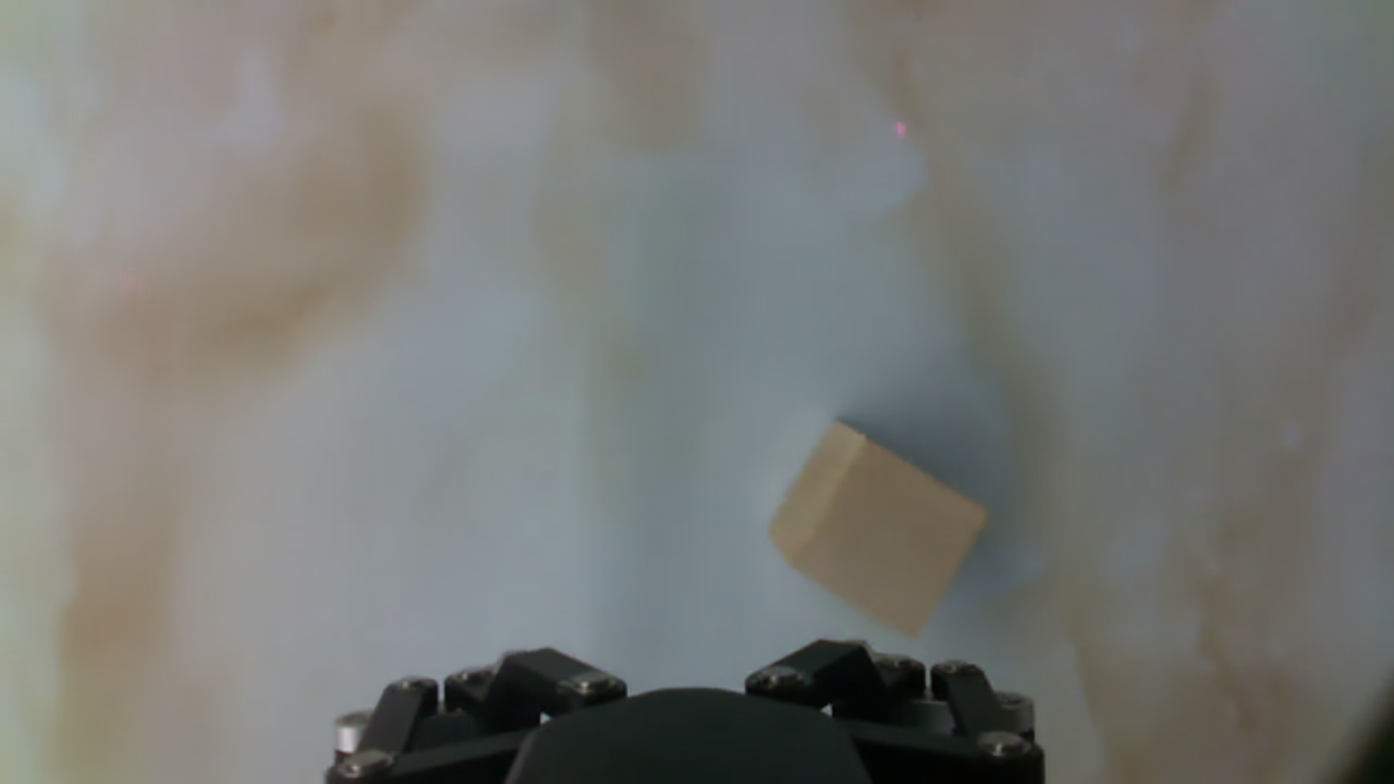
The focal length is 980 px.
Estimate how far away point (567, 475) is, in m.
0.421
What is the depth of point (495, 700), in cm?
14.4
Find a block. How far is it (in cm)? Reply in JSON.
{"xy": [874, 530], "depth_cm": 37.2}
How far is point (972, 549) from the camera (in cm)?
44.1
